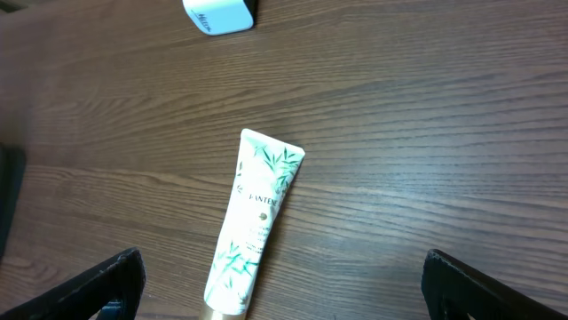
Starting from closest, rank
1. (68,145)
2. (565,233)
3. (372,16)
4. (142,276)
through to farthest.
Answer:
1. (142,276)
2. (565,233)
3. (372,16)
4. (68,145)

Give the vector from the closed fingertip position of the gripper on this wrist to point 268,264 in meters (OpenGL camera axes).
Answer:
(-0.014, -0.084, -0.229)

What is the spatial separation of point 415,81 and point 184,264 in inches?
13.75

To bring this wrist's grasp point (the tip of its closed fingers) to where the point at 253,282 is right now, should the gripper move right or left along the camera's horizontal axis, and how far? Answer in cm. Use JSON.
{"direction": "left", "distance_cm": 2.8}

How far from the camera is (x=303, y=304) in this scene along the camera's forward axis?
30.0cm

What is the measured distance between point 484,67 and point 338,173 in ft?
0.584

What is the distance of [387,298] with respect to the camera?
272 millimetres

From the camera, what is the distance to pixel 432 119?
0.953ft

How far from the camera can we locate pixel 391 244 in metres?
0.280

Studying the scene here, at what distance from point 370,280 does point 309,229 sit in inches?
3.07

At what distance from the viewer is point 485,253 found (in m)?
0.250

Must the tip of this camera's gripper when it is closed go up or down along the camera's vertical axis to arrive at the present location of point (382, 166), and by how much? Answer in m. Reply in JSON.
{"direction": "up", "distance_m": 0.027}

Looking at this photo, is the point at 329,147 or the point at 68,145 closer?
the point at 329,147

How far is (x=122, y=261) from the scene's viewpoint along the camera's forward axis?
0.084 meters

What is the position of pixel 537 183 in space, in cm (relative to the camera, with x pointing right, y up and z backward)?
(22.2, -2.1, -24.7)

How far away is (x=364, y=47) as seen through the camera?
33.6 cm

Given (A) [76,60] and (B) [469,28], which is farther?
(A) [76,60]

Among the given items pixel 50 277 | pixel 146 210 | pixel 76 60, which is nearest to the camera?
pixel 146 210

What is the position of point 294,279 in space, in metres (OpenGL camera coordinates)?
(0.014, -0.130, -0.309)

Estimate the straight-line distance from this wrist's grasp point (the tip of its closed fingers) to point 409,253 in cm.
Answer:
22.3

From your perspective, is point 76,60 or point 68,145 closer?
point 68,145

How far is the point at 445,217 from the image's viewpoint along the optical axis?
0.268 metres

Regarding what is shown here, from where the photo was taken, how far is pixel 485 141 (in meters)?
0.268

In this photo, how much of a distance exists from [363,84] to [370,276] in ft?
0.671

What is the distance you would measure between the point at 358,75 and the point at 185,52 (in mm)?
275

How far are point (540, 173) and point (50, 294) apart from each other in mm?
333

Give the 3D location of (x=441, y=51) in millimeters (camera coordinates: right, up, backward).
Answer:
(169, 114, -302)
